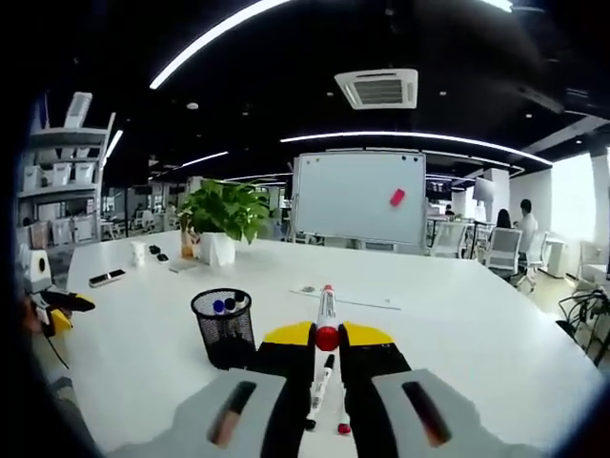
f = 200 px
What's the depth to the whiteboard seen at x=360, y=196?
129.4 cm

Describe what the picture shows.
A gripper with yellow-marked jaws holds a red-capped marker over a white table in an open office, with a mesh pen holder and a potted plant nearby.

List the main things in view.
A white table, markers, a black mesh pen holder, a potted plant, a whiteboard, chairs, shelves and a gripper are in view.

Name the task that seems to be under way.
Putting markers into a pen holder

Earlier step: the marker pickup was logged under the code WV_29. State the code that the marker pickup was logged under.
WV_29

